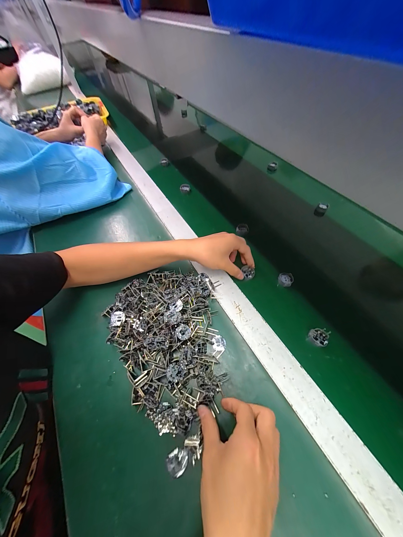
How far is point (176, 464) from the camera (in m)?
0.23
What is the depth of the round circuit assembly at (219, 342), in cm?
30.7
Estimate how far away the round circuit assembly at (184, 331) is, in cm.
29.6
